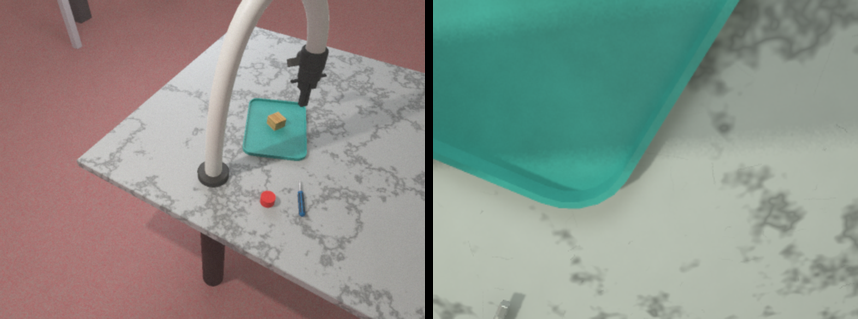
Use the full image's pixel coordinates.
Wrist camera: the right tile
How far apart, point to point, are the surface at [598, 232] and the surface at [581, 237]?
1 centimetre.
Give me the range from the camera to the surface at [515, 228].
28 centimetres.
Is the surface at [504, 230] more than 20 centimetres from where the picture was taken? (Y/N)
Y.
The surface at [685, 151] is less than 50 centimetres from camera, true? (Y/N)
Y.
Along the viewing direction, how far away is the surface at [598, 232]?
28 centimetres.
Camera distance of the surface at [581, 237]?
28 centimetres.
